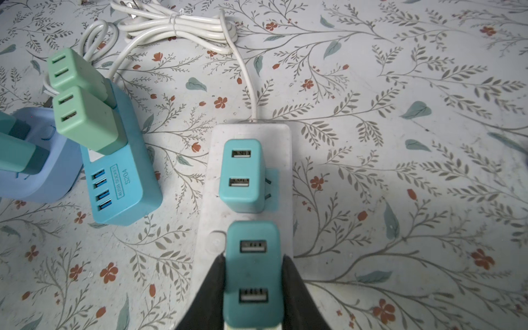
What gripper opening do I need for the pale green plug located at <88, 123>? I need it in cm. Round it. 4
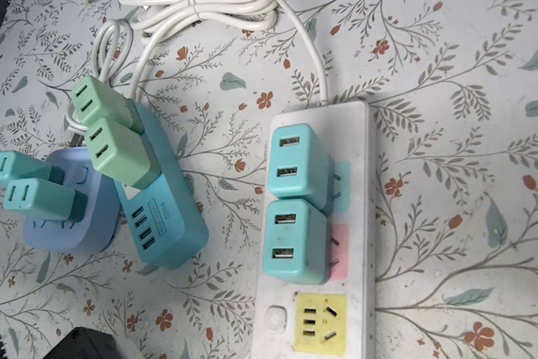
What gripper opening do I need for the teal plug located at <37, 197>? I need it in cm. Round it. 3
